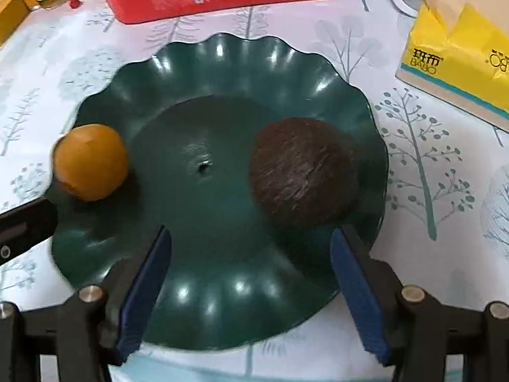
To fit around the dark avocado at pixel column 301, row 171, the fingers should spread 6 cm.
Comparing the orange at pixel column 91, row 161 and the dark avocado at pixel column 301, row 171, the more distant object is the orange.
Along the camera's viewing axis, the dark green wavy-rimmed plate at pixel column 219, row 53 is 26 cm out.
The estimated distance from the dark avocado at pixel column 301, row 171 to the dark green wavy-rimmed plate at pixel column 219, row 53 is 15 cm.
